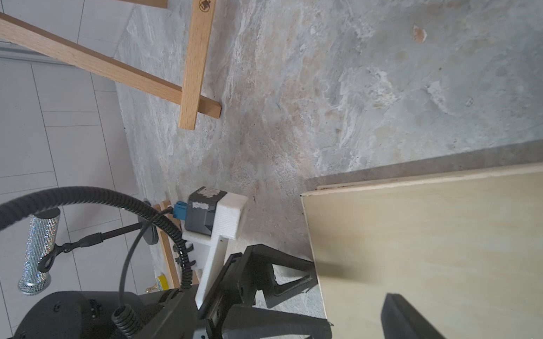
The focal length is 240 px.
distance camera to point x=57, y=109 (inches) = 29.3
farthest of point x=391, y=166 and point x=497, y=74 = point x=391, y=166
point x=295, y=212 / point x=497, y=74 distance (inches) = 8.1
